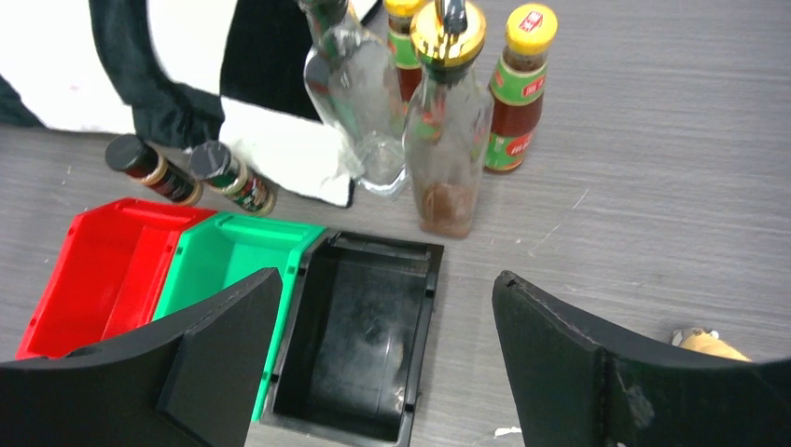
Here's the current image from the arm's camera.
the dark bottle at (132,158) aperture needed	3.5 cm
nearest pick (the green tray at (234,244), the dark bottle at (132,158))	The dark bottle
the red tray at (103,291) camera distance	42.9 cm
